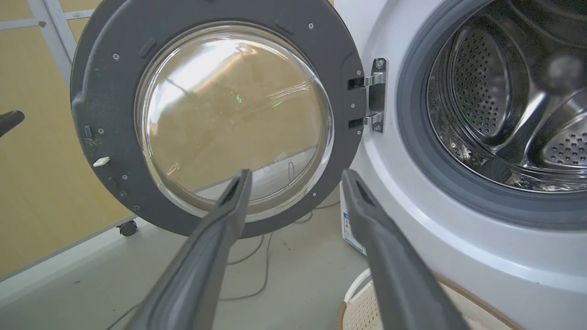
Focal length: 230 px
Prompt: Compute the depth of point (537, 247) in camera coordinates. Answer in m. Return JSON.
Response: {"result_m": 0.302}

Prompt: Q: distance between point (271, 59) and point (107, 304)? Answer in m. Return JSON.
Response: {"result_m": 0.823}

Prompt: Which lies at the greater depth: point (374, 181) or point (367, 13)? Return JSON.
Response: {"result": "point (374, 181)"}

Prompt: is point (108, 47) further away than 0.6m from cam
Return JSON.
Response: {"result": false}

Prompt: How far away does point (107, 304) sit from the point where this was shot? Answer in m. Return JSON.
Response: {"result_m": 0.633}

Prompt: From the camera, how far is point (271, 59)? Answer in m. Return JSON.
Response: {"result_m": 0.326}

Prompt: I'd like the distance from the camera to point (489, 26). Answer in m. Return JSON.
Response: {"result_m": 0.534}

